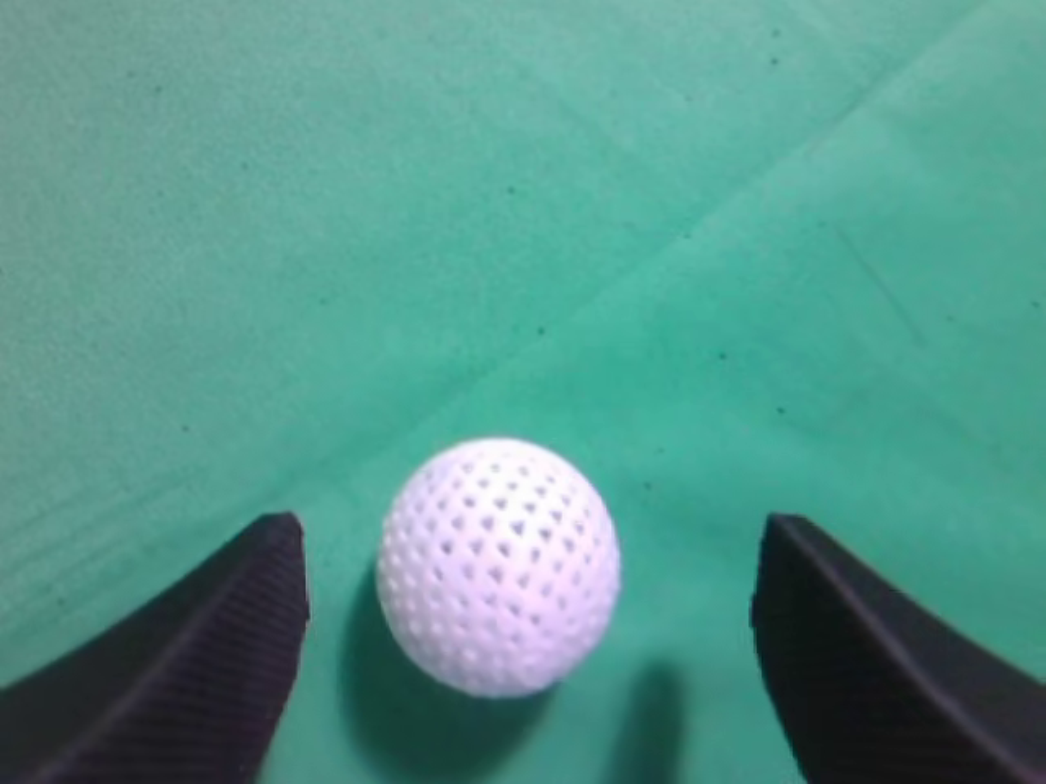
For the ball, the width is 3.9 centimetres.
